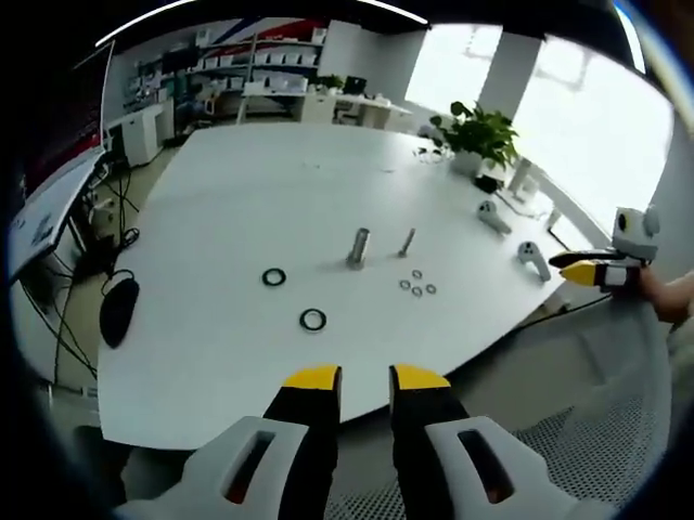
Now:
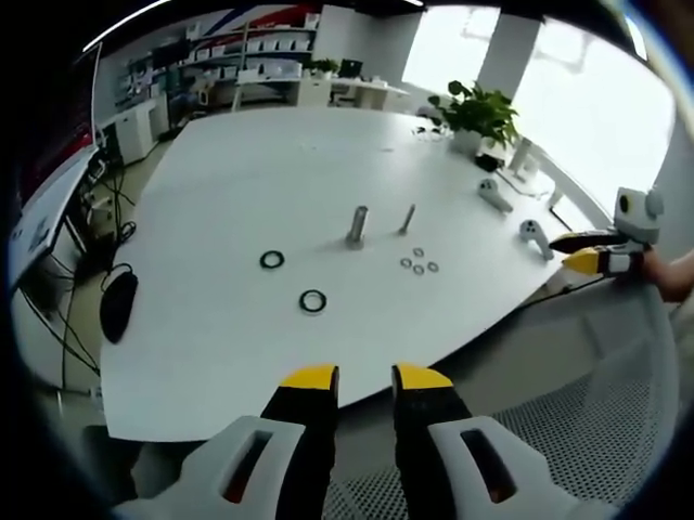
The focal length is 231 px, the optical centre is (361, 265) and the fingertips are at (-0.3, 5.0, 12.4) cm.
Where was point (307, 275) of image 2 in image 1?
[308, 294]
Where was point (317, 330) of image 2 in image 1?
[317, 348]
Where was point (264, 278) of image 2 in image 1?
[265, 295]
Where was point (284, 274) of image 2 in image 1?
[285, 292]
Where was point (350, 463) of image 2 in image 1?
[350, 479]
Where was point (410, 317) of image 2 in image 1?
[408, 338]
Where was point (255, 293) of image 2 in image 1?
[256, 309]
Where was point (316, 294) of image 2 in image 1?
[317, 313]
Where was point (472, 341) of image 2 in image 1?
[469, 361]
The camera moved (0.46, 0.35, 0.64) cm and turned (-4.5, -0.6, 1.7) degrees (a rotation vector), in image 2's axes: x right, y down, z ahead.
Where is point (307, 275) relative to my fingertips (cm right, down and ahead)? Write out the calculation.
Match in image 1: (308, 294)
Lens distortion: small
With the camera's turn undone = (308, 294) rotated by (4.5, 0.6, -1.7) degrees = (312, 277)
Disparity in x = 312 - 307 = 5 px, too small to triangulate
Estimated depth ≈ 30.4 cm
Right of the camera ≈ -7.3 cm
Down from the camera ≈ 1.4 cm
Offset = (right, down, depth) - fingertips = (-7.3, 1.4, 30.4) - (-0.3, 5.0, 12.4) = (-7.0, -3.6, 18.0) cm
If I closed now, would that point be between the fingertips? no
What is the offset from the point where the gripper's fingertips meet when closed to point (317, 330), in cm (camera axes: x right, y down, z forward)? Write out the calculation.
Match in image 1: (317, 348)
Lens distortion: small
With the camera's turn undone = (317, 348) rotated by (4.5, 0.6, -1.7) degrees = (323, 329)
Disparity in x = 323 - 317 = 6 px, too small to triangulate
Estimated depth ≈ 25.8 cm
Right of the camera ≈ -5.2 cm
Down from the camera ≈ 7.7 cm
Offset = (right, down, depth) - fingertips = (-5.2, 7.7, 25.8) - (-0.3, 5.0, 12.4) = (-4.9, 2.7, 13.4) cm
If I closed now, would that point be between the fingertips? no
